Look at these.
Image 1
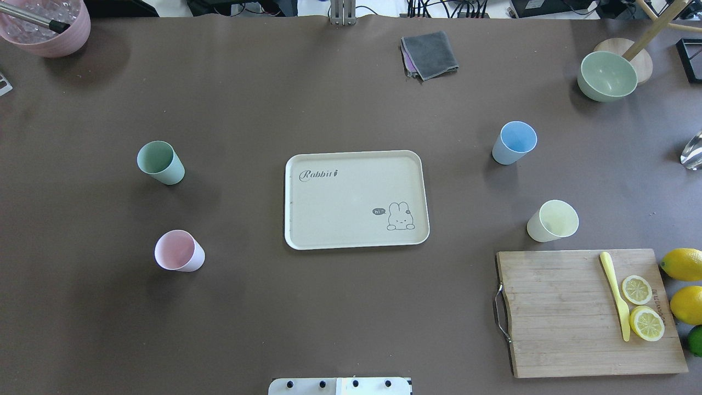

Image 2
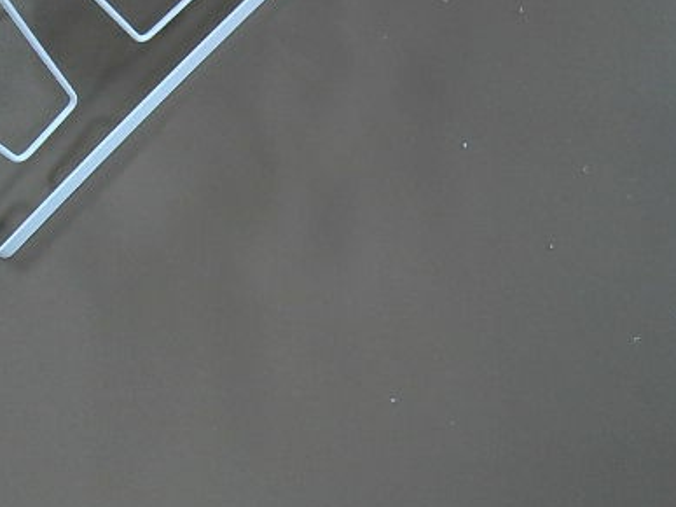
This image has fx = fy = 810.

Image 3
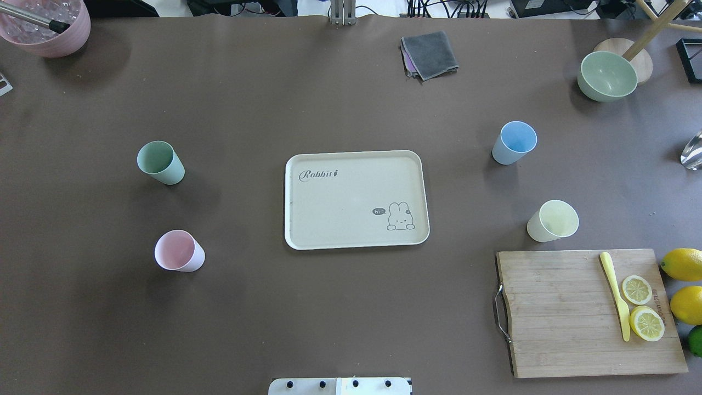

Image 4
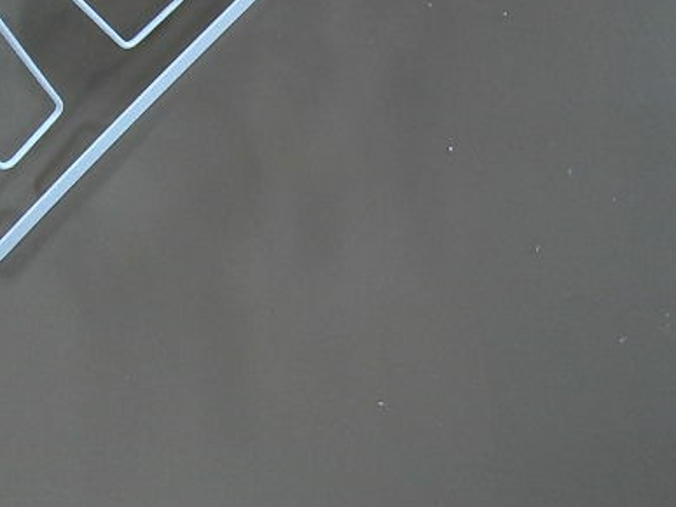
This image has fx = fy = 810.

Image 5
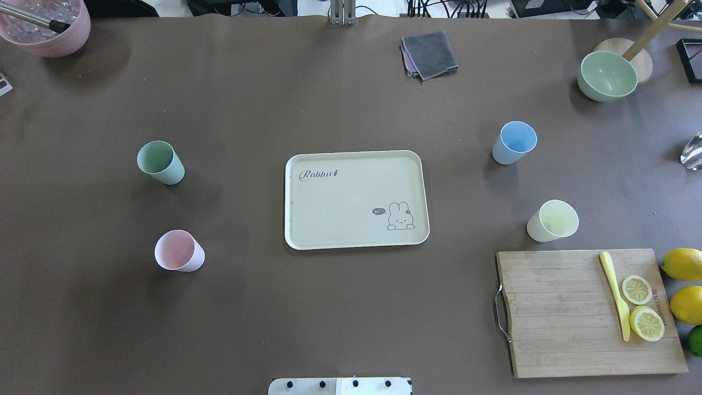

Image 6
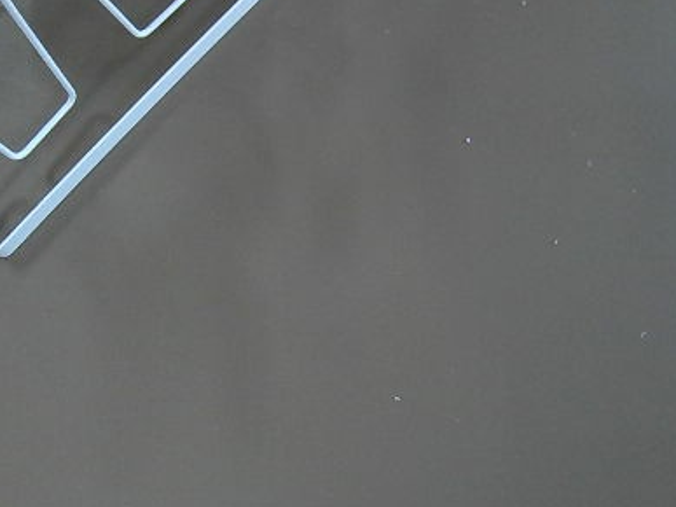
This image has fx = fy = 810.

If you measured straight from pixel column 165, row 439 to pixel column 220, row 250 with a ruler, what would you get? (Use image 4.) 9.6 centimeters
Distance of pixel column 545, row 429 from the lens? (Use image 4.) 38.8 centimeters
